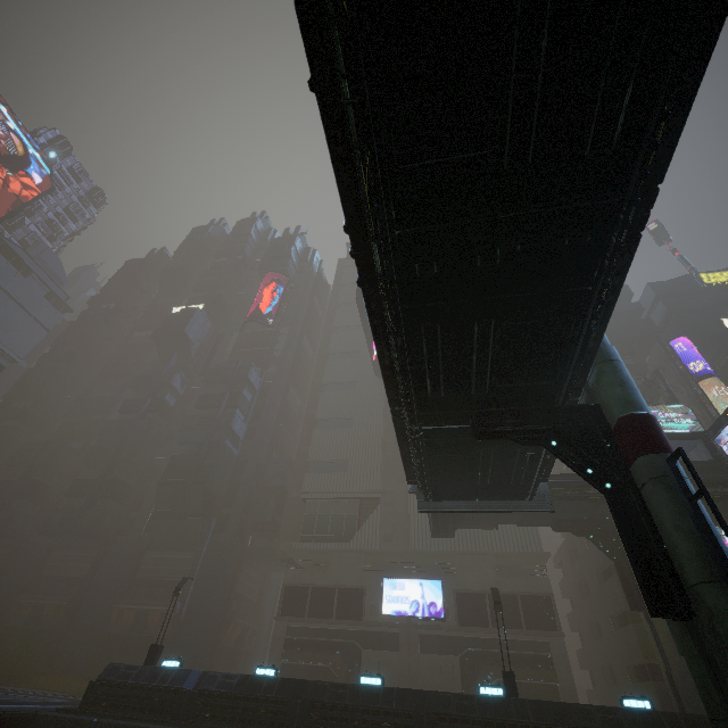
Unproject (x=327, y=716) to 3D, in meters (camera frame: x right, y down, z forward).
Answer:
(-1.75, 16.65, 17.22)

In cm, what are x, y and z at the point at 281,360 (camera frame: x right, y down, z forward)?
(-1282, -62, 5659)

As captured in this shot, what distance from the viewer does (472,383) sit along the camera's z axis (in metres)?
10.0

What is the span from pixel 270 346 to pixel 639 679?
53.6 metres

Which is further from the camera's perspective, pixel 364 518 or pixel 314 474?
pixel 314 474

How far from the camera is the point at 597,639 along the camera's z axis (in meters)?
31.0

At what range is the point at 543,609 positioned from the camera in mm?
29938

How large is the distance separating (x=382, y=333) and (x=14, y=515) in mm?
55168

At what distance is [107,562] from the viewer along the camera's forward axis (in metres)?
39.4

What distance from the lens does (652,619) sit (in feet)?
63.9

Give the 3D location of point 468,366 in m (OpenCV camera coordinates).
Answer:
(2.72, 0.07, 9.52)

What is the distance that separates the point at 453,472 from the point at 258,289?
6226cm

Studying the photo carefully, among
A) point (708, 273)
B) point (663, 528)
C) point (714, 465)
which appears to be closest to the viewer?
point (663, 528)

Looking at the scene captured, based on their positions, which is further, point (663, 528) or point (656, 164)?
point (663, 528)

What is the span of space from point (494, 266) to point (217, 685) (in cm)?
2405

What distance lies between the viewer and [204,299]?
2628 inches

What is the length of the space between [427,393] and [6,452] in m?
69.3

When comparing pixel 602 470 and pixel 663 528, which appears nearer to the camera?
pixel 663 528

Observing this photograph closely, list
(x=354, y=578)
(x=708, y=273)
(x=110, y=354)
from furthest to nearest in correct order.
(x=110, y=354)
(x=708, y=273)
(x=354, y=578)

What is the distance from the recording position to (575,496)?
21.9 meters

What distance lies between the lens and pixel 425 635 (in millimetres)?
30141

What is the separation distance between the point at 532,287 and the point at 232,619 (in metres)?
42.4

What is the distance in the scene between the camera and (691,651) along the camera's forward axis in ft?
23.2
